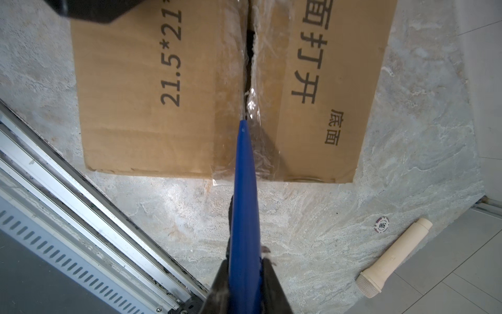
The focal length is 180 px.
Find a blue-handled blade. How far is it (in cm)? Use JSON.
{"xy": [244, 266], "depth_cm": 7.2}
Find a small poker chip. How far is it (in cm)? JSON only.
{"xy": [382, 223], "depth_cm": 43.5}
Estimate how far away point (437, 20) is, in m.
0.338
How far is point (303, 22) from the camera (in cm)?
11.9
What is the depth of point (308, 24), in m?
0.120
